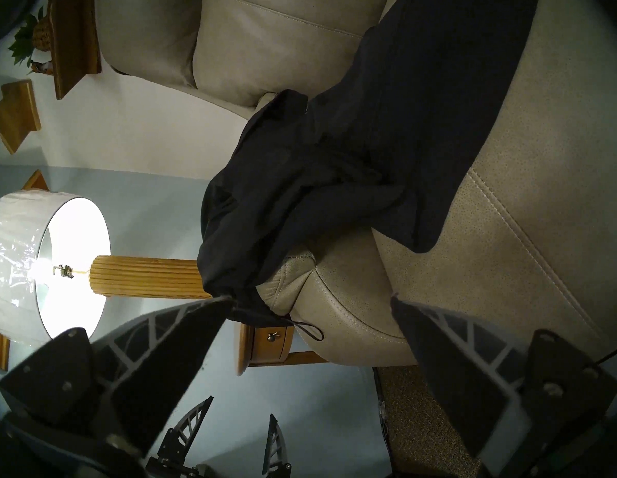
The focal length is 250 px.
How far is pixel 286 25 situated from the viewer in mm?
391

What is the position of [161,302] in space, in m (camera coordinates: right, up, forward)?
(-0.624, -0.271, 1.018)

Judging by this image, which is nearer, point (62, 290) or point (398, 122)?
point (398, 122)

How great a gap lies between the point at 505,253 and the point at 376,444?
3.807 ft

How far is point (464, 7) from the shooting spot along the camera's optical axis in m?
0.141

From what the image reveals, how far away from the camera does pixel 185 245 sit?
1.197m

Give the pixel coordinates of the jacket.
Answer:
[374,143]

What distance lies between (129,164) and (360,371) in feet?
5.350

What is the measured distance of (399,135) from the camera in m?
0.220

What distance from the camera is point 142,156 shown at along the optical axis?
127.2 centimetres

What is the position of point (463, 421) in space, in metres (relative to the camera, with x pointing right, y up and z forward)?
(0.046, -0.054, 0.064)

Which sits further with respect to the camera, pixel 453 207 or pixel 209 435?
pixel 209 435

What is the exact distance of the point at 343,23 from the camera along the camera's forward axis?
38.2 cm

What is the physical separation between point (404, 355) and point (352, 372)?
3.007 feet

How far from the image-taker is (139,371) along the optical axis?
6.1cm

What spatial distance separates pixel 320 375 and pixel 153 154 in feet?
4.577

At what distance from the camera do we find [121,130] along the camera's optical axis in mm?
1127
